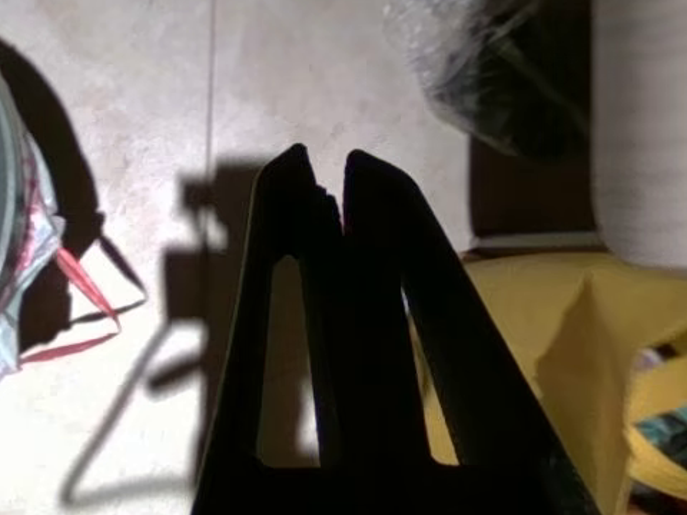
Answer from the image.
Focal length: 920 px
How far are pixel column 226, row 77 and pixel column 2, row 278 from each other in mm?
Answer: 347 mm
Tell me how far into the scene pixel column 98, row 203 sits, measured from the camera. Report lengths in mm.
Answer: 731 mm
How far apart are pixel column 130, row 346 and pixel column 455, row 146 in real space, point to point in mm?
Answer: 318 mm
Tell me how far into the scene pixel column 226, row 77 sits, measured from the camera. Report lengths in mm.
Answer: 753 mm
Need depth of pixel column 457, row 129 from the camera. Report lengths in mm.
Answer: 793 mm
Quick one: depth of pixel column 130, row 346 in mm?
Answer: 736 mm
